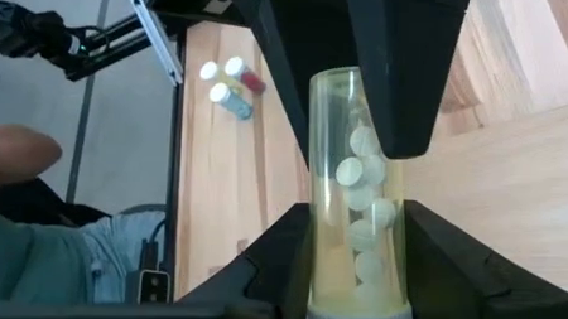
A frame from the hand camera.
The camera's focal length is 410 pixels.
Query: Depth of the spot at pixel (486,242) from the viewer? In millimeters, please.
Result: 321 millimeters.
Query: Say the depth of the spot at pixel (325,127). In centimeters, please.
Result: 9.5 centimeters.
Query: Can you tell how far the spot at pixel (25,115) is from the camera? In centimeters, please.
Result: 232.4 centimeters.
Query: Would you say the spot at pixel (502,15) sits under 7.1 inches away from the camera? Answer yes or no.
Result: No.
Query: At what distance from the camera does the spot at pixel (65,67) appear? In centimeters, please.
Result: 70.5 centimeters.
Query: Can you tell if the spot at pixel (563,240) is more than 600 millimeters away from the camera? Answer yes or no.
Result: No.
